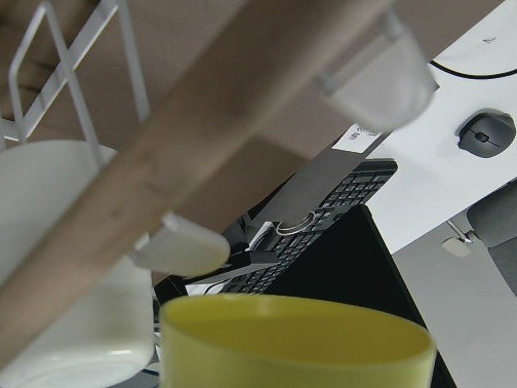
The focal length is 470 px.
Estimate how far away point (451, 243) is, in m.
1.74
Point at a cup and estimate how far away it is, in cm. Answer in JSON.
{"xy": [278, 383], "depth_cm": 8.4}
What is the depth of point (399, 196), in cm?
81.4
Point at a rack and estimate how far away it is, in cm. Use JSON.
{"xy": [296, 24], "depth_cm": 5.8}
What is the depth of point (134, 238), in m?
0.08
